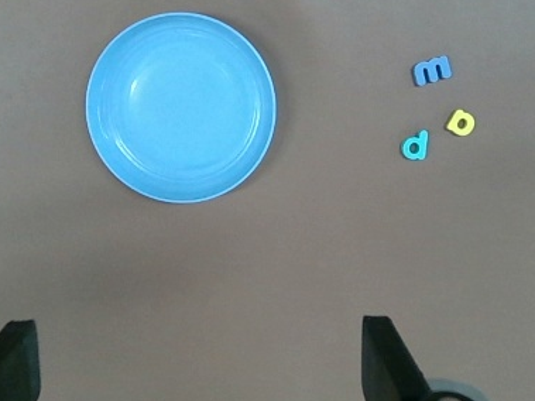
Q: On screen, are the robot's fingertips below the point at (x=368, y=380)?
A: no
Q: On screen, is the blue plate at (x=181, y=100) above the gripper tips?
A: yes
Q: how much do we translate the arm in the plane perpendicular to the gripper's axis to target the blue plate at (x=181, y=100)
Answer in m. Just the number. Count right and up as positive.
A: (-0.050, 0.048)
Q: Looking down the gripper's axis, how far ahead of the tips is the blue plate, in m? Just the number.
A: 0.422
